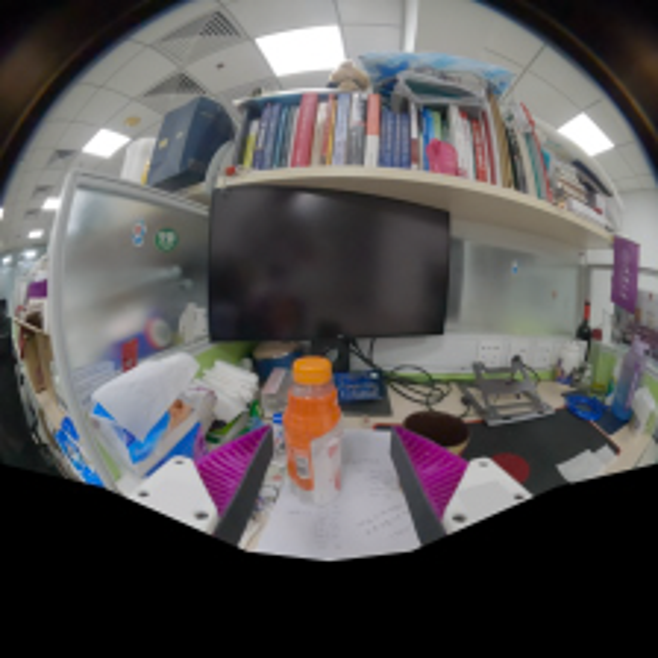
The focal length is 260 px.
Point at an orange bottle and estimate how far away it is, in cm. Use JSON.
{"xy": [309, 424], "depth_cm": 22.2}
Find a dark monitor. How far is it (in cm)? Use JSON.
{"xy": [330, 265], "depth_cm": 47.0}
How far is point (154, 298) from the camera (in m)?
0.35
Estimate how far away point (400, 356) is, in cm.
63.4
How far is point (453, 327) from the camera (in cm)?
62.0
